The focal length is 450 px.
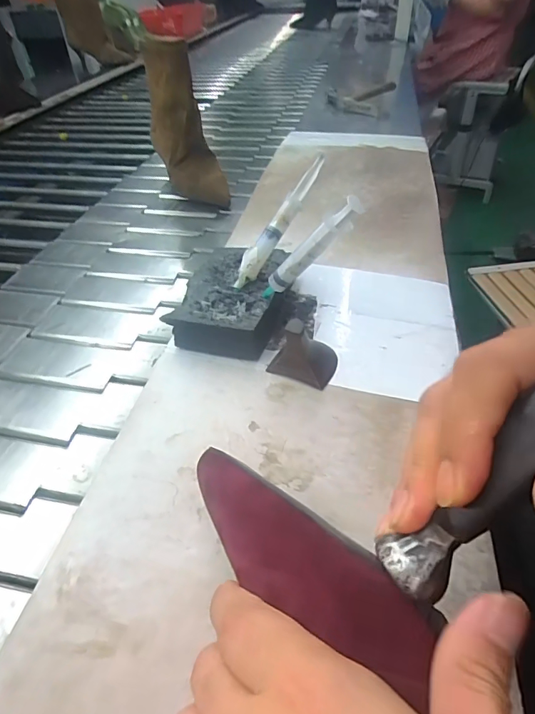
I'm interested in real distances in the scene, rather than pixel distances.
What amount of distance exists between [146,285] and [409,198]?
37.2 centimetres

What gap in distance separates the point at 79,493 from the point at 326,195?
47.9cm

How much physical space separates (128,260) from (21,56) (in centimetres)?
176.1

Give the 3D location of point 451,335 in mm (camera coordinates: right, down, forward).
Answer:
(163, -19, 395)

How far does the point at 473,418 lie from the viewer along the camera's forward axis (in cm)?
14.9

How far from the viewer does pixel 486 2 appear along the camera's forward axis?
1.843 m

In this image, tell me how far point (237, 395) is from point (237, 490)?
0.143 metres

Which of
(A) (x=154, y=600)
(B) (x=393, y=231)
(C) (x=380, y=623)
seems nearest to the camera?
(C) (x=380, y=623)

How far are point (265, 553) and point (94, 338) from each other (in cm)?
38.9

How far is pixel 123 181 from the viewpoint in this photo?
2.851ft

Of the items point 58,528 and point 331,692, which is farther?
point 58,528

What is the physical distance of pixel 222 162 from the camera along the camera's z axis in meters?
0.896

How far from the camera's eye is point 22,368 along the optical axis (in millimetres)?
469

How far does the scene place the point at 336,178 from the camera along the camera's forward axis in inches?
25.73

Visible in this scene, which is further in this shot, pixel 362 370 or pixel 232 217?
pixel 232 217

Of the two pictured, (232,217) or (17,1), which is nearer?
(232,217)

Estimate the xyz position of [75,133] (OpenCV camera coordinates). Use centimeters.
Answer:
(-49.0, -57.0, 113.9)

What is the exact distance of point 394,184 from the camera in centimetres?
64.9

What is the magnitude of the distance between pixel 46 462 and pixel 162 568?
17.9cm

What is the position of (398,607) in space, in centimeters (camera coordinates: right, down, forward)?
(4.7, 9.0, 16.0)

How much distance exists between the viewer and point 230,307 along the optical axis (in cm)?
38.4

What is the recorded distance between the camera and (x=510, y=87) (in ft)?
6.784

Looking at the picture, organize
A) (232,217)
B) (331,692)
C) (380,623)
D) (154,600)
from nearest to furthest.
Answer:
(331,692) < (380,623) < (154,600) < (232,217)
